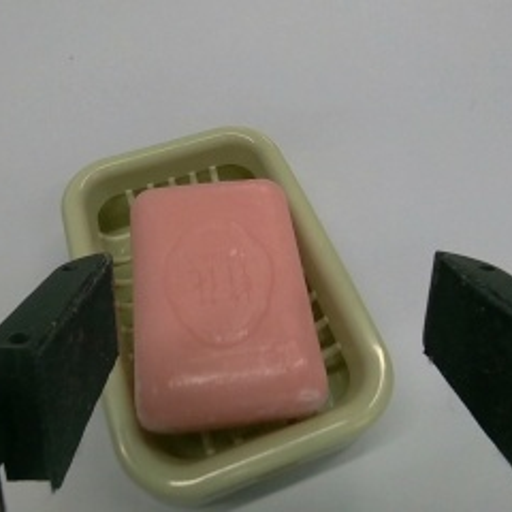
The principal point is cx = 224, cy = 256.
Operator: Express the location of the pink soap bar relative to the camera as a 3D vector in cm, with the axes being x right, y down, z forward.
Robot: (0.1, 2.9, 12.4)
